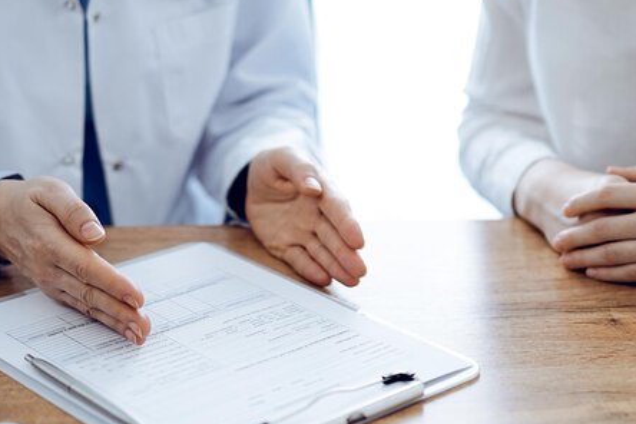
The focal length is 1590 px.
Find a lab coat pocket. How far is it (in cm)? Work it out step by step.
Location: (194, 65)
Endpoints: (179, 135), (206, 9)
Apparent size = √((206 - 179)² + (135 - 9)²) = 129 px
Real size ≈ 15.5 cm
Distance = focal length × real size / apparent size = 1590 × 15.5 / 129 = 191.0 cm
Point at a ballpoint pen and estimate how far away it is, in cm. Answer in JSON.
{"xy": [85, 391], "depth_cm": 130.3}
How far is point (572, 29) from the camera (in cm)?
183.6
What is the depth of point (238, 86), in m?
1.963
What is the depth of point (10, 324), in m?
1.445
